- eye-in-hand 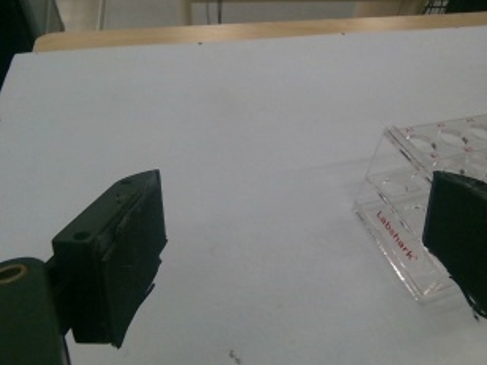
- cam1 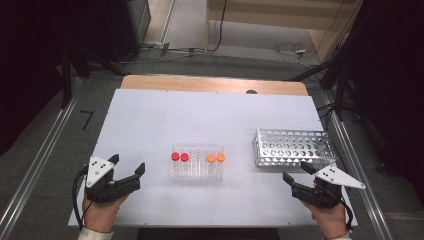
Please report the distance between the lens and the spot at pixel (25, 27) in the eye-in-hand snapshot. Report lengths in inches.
The image puts the spot at pixel (25, 27) in the eye-in-hand snapshot at a depth of 48.1in.
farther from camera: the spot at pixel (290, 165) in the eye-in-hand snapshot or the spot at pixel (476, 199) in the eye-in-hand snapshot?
Of the spot at pixel (290, 165) in the eye-in-hand snapshot and the spot at pixel (476, 199) in the eye-in-hand snapshot, the more remote from the camera is the spot at pixel (290, 165) in the eye-in-hand snapshot.
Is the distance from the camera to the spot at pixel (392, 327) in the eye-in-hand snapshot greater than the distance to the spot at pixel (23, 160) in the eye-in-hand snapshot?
No
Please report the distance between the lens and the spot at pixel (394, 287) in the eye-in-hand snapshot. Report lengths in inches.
The spot at pixel (394, 287) in the eye-in-hand snapshot has a depth from the camera of 8.2in.
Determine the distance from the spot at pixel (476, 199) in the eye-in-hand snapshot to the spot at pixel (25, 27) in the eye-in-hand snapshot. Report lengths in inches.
The Euclidean distance from the spot at pixel (476, 199) in the eye-in-hand snapshot to the spot at pixel (25, 27) in the eye-in-hand snapshot measures 59.1in.
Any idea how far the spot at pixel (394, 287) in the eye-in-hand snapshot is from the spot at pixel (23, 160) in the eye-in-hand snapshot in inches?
The 3D distance between the spot at pixel (394, 287) in the eye-in-hand snapshot and the spot at pixel (23, 160) in the eye-in-hand snapshot comes to 11.1in.
